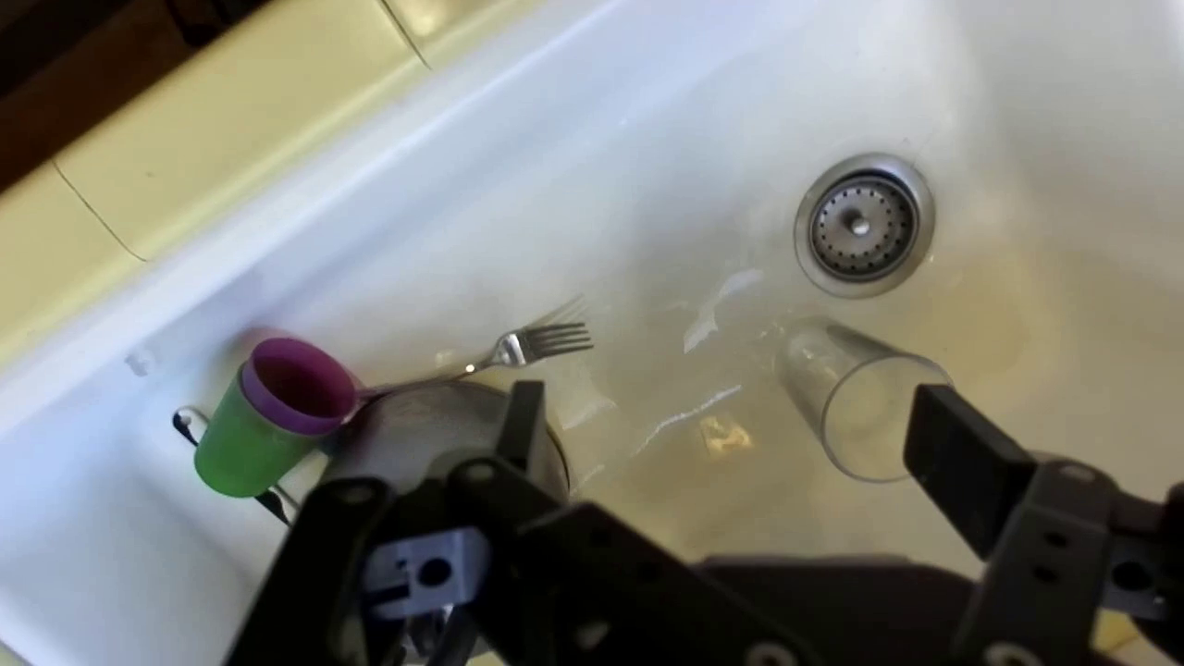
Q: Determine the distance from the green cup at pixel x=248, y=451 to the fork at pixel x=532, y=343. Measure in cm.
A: Estimated: 20.8cm.
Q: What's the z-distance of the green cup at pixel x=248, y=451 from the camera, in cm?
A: Somewhere near 45.6cm.
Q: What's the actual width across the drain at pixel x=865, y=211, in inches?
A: About 4.3in.
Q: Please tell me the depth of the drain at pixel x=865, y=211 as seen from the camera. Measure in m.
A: The drain at pixel x=865, y=211 sits about 0.520m away.
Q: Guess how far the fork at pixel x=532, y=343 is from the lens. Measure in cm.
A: Maybe 51.8cm.
